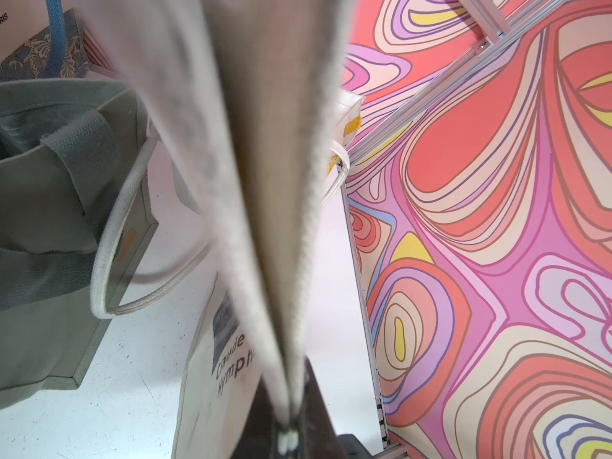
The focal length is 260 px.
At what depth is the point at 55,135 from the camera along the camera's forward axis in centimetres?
14.2

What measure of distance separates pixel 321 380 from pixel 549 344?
395mm

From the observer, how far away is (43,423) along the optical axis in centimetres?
29.4

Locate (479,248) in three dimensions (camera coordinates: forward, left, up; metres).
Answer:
(0.554, -0.350, -0.035)

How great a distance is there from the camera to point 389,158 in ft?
2.534

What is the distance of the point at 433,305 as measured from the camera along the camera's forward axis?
610 millimetres

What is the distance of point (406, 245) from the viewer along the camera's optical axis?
0.688m

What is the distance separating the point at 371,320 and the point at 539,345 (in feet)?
1.160

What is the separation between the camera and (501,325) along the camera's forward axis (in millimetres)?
507

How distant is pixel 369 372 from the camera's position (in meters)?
0.633

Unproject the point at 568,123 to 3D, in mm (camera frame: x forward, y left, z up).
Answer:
(476, -446, 170)

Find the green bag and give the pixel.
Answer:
(15, 238)

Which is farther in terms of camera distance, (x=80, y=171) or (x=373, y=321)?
(x=373, y=321)

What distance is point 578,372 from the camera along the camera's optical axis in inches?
16.80

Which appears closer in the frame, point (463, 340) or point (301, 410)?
point (301, 410)

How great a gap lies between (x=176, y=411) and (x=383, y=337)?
518 millimetres

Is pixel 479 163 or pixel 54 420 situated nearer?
pixel 54 420
